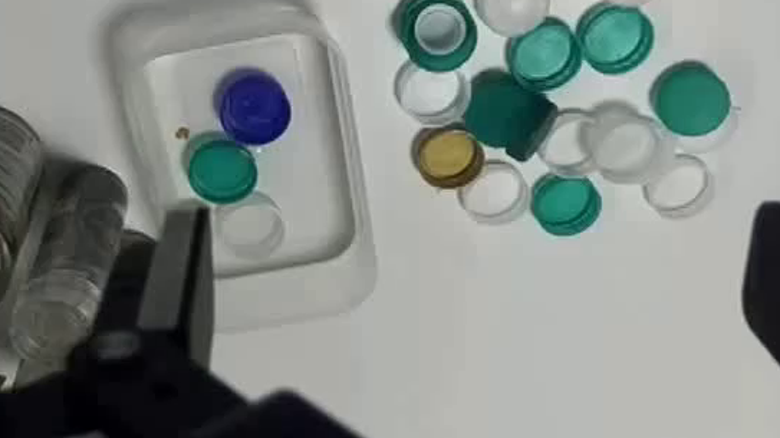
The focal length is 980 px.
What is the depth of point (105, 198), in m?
0.553
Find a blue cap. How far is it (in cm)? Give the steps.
Location: (254, 106)
Edges: (234, 71), (270, 143)
Size in pixels = sqrt((270 - 234)^2 + (143 - 71)^2) = 80 px
Actual size ≈ 4.6 cm
Distance = focal length * actual size / size in pixels = 980 * 4.6 / 80 = 56.4 cm
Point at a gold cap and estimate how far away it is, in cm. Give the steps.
Location: (448, 155)
Edges: (411, 157), (484, 157)
Size in pixels = 484 - 411 = 73 px
Actual size ≈ 4.4 cm
Distance = focal length * actual size / size in pixels = 980 * 4.4 / 73 = 59.1 cm
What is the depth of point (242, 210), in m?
0.591
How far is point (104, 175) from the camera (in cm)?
57.3
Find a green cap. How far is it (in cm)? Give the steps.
Location: (221, 171)
Edges: (186, 170), (257, 170)
Size in pixels = 257 - 186 = 71 px
Actual size ≈ 4.2 cm
Distance = focal length * actual size / size in pixels = 980 * 4.2 / 71 = 58.0 cm
